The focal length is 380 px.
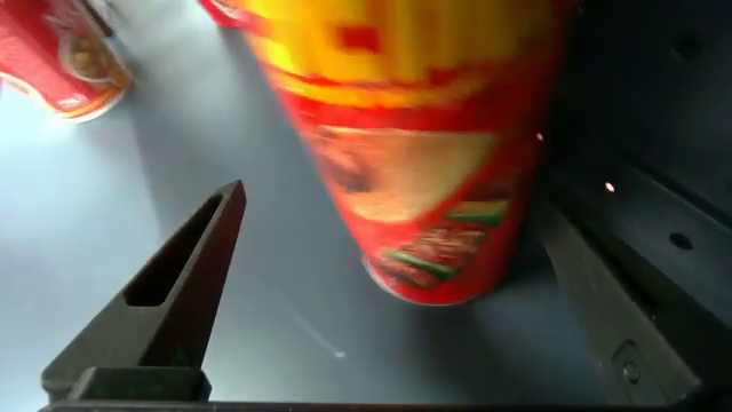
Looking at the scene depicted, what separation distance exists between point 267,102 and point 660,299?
0.24 m

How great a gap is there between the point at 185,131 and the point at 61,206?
0.327 feet

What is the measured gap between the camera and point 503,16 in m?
0.06

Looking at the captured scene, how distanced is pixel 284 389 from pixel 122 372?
0.368ft

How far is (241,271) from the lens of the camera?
19.2cm

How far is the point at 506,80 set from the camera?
0.07 metres

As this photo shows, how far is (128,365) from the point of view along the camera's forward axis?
0.208ft

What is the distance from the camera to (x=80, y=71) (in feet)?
0.91

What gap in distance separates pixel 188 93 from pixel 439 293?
24.8cm

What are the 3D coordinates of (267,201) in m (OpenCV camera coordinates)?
(-0.055, -0.002, 0.210)

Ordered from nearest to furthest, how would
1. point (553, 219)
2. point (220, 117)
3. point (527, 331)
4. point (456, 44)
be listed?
1. point (456, 44)
2. point (553, 219)
3. point (527, 331)
4. point (220, 117)

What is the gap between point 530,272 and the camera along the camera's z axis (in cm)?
15.8

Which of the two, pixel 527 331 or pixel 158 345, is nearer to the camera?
pixel 158 345

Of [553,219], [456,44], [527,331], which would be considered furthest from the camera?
[527,331]

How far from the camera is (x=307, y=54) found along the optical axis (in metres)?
0.07

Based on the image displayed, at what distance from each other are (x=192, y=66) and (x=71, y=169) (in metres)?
0.12

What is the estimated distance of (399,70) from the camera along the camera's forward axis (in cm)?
6.7

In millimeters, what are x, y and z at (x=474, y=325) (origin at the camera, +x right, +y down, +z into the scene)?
(45, 49, 154)

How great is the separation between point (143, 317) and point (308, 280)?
10.9 centimetres

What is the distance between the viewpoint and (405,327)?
6.31 inches

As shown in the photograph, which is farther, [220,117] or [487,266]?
[220,117]

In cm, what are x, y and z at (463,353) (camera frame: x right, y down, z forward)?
(4.0, 5.9, 15.0)

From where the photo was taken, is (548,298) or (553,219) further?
(548,298)
